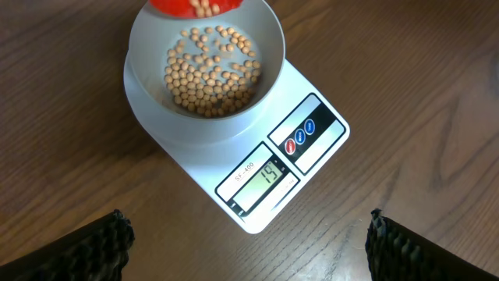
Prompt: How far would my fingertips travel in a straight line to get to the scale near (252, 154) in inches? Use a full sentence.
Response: The scale near (252, 154) sits 6.1 in from the gripper's fingertips.

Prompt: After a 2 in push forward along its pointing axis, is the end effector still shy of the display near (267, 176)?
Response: yes

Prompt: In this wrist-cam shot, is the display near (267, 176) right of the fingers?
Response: yes

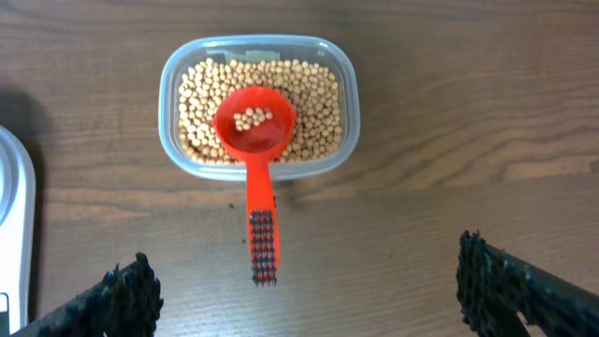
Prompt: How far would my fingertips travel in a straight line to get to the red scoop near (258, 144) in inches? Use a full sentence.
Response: The red scoop near (258, 144) sits 6.7 in from the gripper's fingertips.

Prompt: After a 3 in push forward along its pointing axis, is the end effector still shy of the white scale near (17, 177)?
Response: yes

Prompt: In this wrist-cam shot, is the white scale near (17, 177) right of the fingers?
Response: no

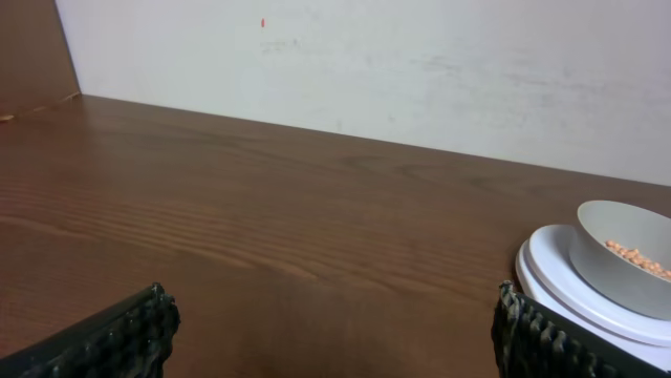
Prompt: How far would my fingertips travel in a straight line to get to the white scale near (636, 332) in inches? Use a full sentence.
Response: The white scale near (636, 332) sits 11.7 in from the gripper's fingertips.

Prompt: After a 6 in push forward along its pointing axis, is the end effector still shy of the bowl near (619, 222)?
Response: yes

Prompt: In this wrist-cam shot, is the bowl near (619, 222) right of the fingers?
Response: yes

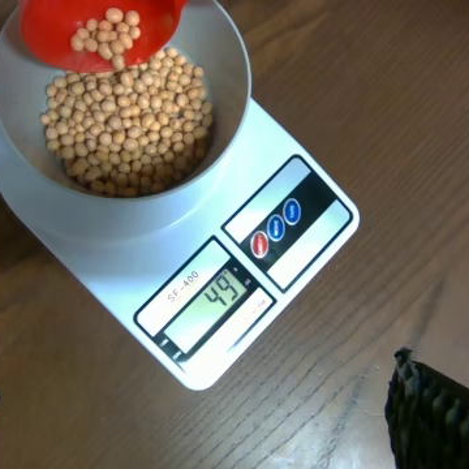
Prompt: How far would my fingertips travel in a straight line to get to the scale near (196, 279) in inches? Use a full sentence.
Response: The scale near (196, 279) sits 6.0 in from the gripper's fingertips.

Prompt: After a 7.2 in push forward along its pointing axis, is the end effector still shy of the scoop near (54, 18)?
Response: no

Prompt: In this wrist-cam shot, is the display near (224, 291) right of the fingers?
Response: yes

